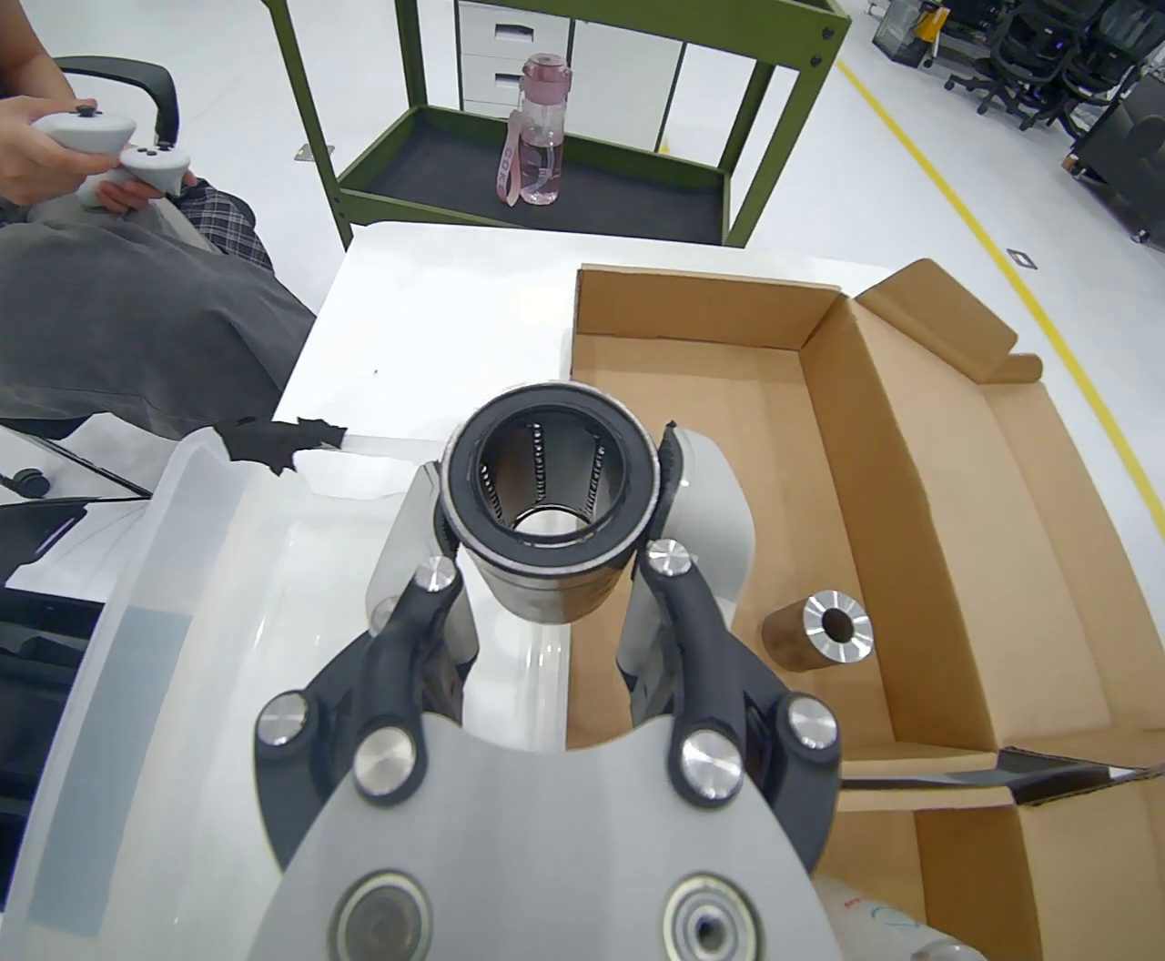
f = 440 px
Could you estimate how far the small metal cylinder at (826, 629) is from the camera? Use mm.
The depth is 236mm.
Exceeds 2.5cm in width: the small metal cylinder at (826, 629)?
yes
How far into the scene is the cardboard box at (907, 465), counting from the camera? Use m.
It's roughly 0.262m from the lens.
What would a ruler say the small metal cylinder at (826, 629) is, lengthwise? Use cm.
close to 6.0cm
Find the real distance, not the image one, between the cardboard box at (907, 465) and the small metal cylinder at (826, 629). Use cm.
Roughly 11.6cm in a straight line.
